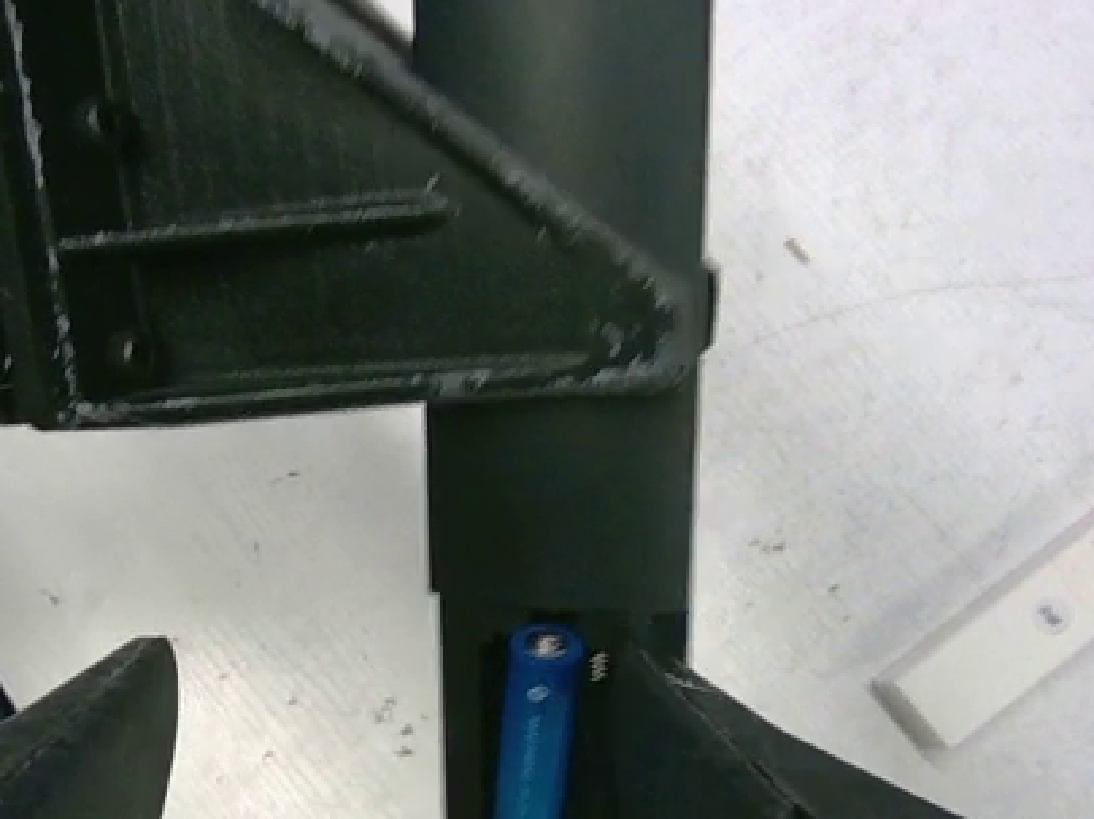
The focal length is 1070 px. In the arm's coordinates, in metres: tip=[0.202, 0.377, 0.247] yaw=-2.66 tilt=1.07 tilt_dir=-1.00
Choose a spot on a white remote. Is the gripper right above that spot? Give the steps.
White remote: pixel (1038, 620)
Spot straight below the gripper: (501, 713)
Offset right in the picture ≈ 0.176 m
Offset up in the picture ≈ 0.029 m
Picture right, in the arm's axes = (cos(yaw), sin(yaw)) = (cos(-2.66), sin(-2.66)) = (-0.886, -0.463)
Picture up, in the arm's axes = (-sin(yaw), cos(yaw)) = (0.463, -0.886)
Move = offset right × picture right + offset up × picture up = 0.176 × (-0.886, -0.463) + 0.029 × (0.463, -0.886) = (-0.143, -0.107) m
Target = tip + move = (0.202, 0.377) + (-0.143, -0.107) = (0.059, 0.270) m
Distance to move = √((-0.143)² + (-0.107)²) = 0.179 m
Lined up (within 0.02 m)? 0.179 ≥ 0.02, so no
